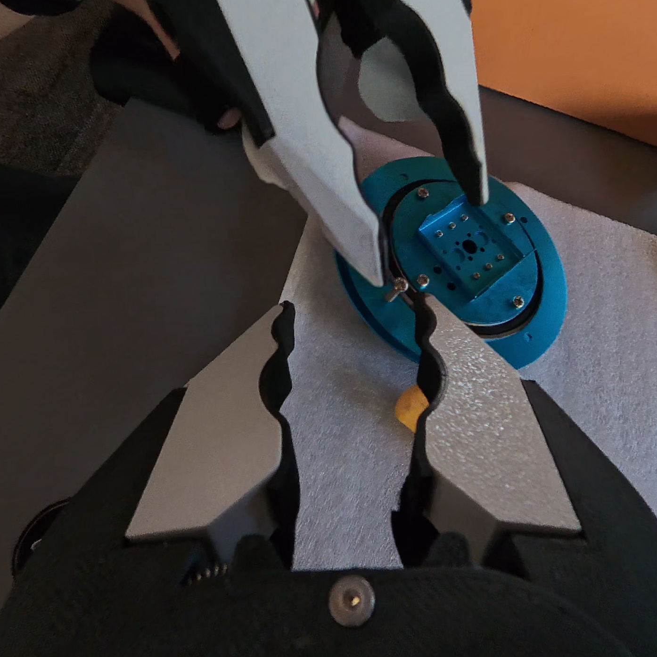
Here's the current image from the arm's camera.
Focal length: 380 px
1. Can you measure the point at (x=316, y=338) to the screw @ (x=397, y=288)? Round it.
~5 cm
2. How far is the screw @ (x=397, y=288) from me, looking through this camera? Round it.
~16 cm
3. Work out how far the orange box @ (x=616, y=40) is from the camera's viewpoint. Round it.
~21 cm
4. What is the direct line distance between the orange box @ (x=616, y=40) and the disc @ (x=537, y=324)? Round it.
~18 cm
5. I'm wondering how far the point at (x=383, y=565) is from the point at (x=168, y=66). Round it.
~26 cm
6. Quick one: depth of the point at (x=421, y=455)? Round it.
~7 cm
